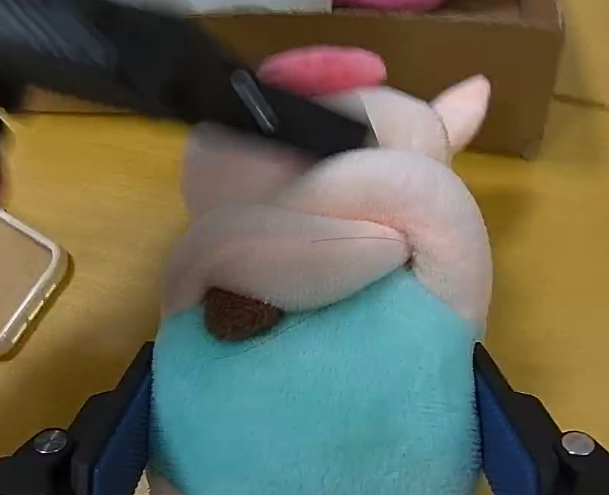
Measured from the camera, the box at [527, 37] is 18.5 centimeters away.
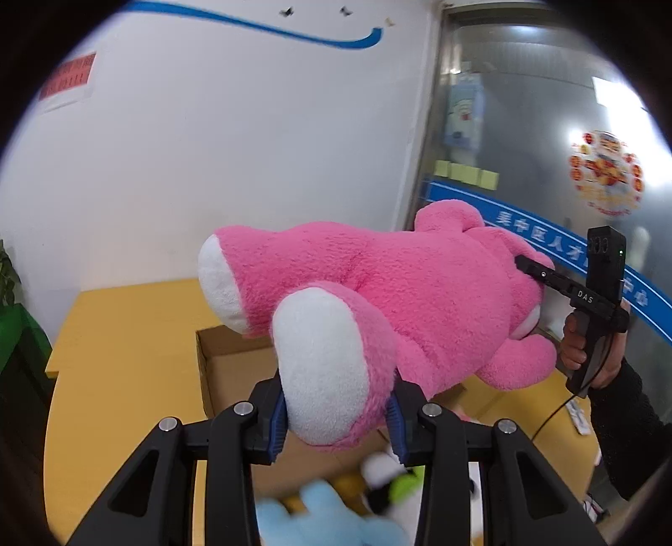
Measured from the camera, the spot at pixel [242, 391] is 46.4 centimeters away.
